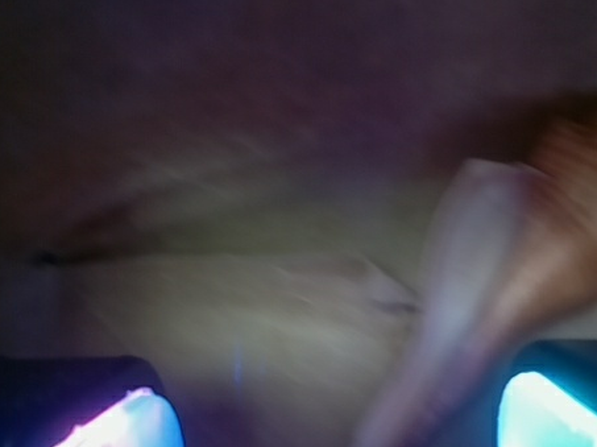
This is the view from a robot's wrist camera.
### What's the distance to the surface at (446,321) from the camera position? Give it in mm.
approx. 79 millimetres

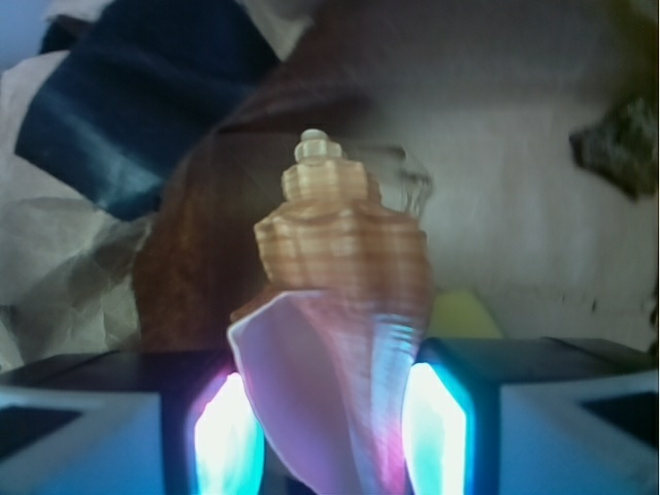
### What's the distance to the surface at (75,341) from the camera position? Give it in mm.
approx. 60 millimetres

